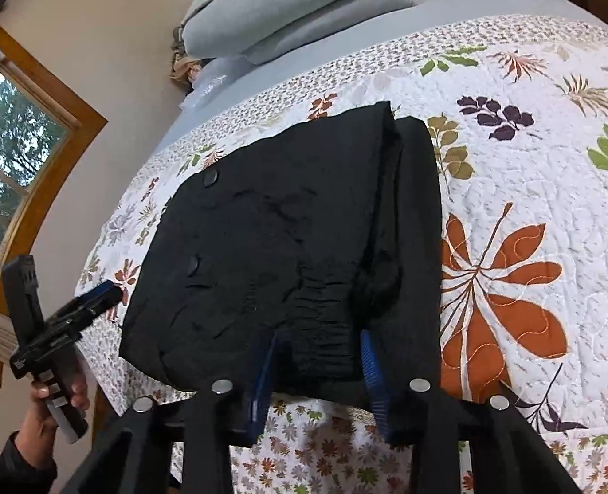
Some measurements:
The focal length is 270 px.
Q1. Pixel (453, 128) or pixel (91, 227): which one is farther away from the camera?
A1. pixel (91, 227)

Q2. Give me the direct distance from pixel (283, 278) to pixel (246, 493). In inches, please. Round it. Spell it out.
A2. eight inches

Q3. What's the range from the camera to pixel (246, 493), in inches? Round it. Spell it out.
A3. six inches

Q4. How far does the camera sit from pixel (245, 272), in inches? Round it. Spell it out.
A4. seven inches

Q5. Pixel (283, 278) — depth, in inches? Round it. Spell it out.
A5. six inches

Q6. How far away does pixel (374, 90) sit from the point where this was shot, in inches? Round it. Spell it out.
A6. fourteen inches

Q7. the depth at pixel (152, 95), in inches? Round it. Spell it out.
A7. sixty inches

